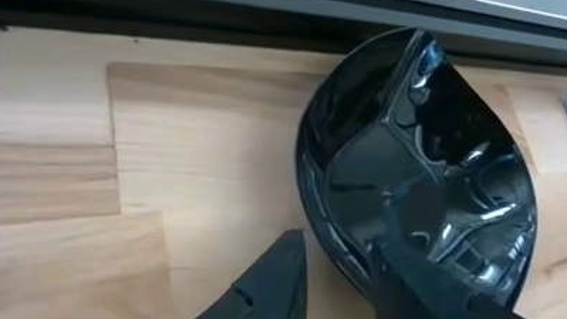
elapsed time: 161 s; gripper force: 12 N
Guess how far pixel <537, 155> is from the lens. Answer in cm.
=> 19.6cm
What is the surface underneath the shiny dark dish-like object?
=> A light wooden surface
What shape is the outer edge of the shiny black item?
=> Its outer edge is mostly curved, narrowing to a point near the top.
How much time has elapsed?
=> 161 s
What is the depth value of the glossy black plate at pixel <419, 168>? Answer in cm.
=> 13.1cm
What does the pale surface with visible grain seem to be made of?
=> It seems to be made of wood.
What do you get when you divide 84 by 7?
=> Dividing 84 by 7 gives 12.
